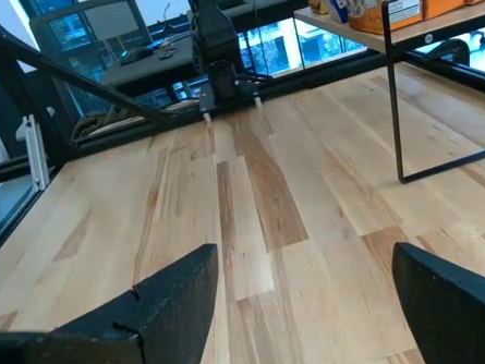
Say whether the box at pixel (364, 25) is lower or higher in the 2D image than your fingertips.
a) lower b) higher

b)

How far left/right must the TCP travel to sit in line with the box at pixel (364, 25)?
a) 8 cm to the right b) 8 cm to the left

a)

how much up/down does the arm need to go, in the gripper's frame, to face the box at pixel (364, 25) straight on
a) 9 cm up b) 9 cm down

a)

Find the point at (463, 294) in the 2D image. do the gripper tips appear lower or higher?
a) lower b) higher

b)

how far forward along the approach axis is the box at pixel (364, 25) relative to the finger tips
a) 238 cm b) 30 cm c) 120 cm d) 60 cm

b)

